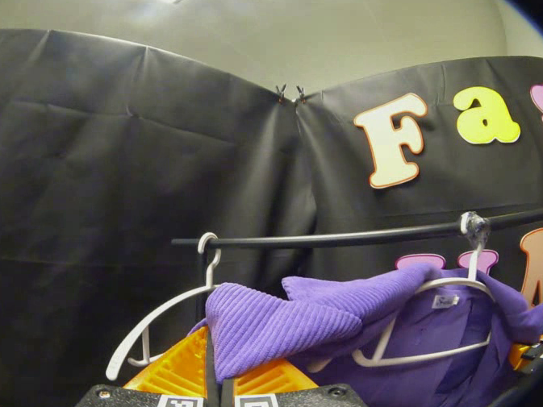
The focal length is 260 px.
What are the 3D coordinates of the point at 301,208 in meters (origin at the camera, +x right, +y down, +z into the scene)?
(0.101, 0.018, 0.864)

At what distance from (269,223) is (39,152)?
62.2 centimetres

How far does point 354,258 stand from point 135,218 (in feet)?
2.082

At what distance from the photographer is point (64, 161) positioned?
0.363 m

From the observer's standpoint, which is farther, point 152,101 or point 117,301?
point 152,101

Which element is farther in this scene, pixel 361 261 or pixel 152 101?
pixel 361 261

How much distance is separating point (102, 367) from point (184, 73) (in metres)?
0.894

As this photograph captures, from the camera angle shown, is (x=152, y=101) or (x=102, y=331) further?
(x=152, y=101)

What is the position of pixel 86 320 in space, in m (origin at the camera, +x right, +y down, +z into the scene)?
(-0.331, 0.253, 0.342)

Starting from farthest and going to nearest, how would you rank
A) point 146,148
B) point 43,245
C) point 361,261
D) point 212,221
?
point 361,261 > point 212,221 > point 146,148 > point 43,245

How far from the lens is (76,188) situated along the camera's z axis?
37.5 centimetres

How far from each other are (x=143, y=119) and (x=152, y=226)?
0.934 feet

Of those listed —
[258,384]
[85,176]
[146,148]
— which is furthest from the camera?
[146,148]

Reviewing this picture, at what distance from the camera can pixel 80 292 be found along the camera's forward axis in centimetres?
34.4

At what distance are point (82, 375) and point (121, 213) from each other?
1.359 ft

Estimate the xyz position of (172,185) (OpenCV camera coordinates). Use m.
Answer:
(-0.219, -0.046, 0.540)

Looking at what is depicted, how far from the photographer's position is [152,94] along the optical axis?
0.551 meters

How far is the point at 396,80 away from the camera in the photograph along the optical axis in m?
0.792

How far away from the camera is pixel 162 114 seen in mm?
561

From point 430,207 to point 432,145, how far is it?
0.700 feet

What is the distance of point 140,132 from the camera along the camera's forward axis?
1.654 feet

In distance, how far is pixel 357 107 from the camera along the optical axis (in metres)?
0.891

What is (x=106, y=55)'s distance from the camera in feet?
1.513
